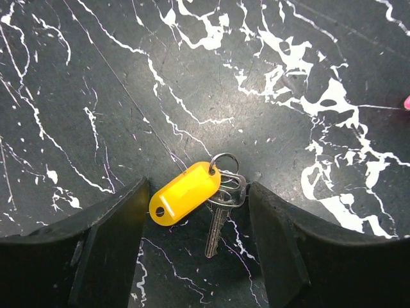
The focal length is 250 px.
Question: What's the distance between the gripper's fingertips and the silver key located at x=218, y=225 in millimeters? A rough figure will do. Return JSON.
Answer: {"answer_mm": 27}

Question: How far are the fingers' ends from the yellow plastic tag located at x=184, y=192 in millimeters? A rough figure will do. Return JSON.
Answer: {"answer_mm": 8}

